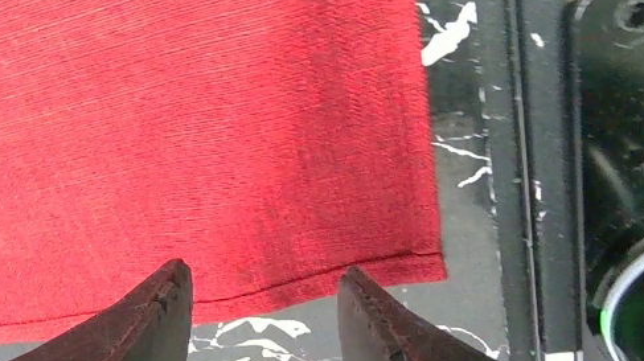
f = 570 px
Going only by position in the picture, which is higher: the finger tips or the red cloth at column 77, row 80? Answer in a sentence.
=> In the picture, the red cloth at column 77, row 80 appears higher than the finger tips.
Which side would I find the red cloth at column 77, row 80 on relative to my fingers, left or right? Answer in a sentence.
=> To grasp the red cloth at column 77, row 80, the jaws have to slide left.
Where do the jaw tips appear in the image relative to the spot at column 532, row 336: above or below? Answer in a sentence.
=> The jaw tips appear above the spot at column 532, row 336 in the image.
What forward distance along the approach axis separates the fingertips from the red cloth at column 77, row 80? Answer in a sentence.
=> Projected onto the approach axis, the distance from the fingertips to the red cloth at column 77, row 80 comes to 6.2 centimetres.
